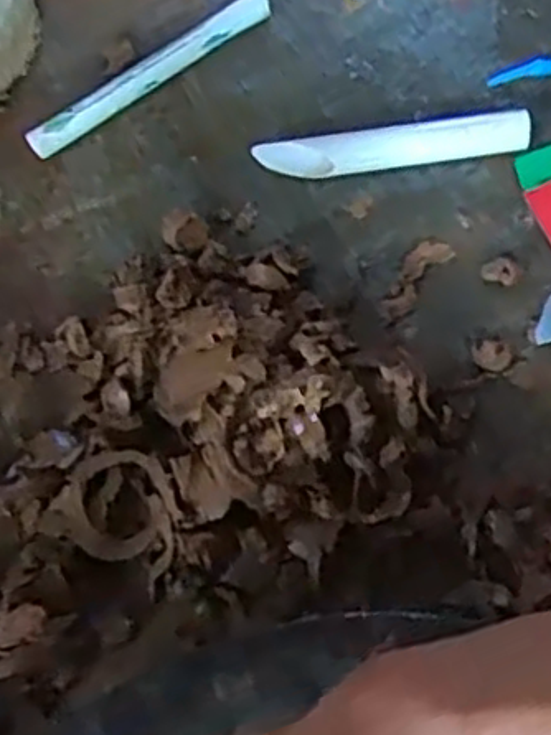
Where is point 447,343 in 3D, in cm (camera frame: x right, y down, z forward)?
(8.5, -1.2, 48.7)

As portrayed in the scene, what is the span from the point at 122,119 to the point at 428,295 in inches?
8.12

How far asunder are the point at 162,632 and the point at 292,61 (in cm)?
33.1

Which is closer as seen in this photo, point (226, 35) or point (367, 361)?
point (367, 361)

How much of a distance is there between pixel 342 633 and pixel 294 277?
20.8 centimetres

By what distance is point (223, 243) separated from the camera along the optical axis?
52.3cm

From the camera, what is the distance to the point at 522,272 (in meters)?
0.501

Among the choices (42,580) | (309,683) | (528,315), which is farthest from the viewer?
(528,315)

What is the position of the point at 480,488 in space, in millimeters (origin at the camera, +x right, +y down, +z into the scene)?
(94, 55, 453)

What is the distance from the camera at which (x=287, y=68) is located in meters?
0.577

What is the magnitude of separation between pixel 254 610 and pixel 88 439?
109mm

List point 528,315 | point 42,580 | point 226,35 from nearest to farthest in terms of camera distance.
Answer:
1. point 42,580
2. point 528,315
3. point 226,35

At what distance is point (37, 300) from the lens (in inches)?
20.37

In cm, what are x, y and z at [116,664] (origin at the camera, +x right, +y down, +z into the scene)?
(-6.6, 12.4, 43.3)

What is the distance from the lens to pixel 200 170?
551 millimetres

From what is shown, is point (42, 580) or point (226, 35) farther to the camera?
point (226, 35)

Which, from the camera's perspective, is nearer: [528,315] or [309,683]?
[309,683]

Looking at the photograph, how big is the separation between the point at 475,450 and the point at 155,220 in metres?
0.213

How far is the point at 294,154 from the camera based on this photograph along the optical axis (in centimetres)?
53.3

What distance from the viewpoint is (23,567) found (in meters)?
0.432

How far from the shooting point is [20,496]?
0.458 m

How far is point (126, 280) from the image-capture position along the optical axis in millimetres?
500
